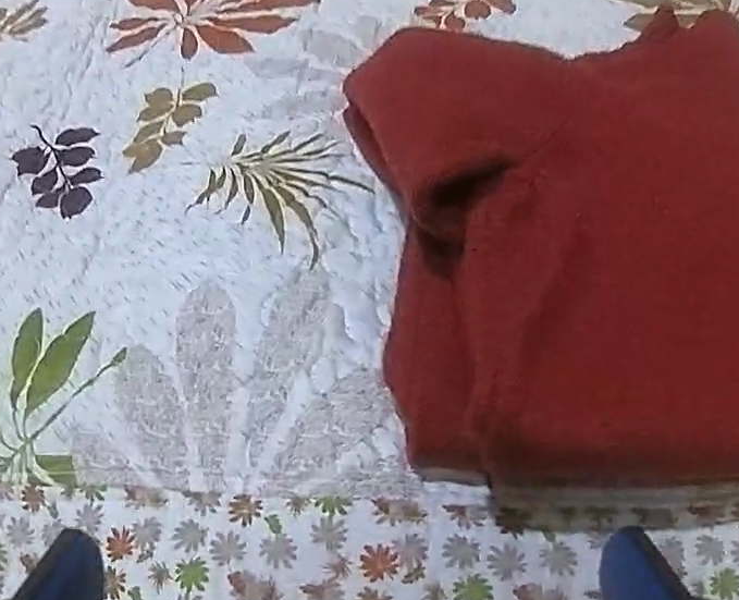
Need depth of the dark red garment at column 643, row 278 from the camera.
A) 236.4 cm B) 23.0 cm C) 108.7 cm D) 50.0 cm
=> B)
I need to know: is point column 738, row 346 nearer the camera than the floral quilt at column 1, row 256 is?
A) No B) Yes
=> B)
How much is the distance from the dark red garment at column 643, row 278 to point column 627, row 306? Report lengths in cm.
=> 1.7 cm
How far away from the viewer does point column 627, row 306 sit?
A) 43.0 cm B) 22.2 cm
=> B)
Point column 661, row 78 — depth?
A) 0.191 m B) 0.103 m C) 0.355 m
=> C)
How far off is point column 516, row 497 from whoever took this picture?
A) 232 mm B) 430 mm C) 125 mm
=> A)
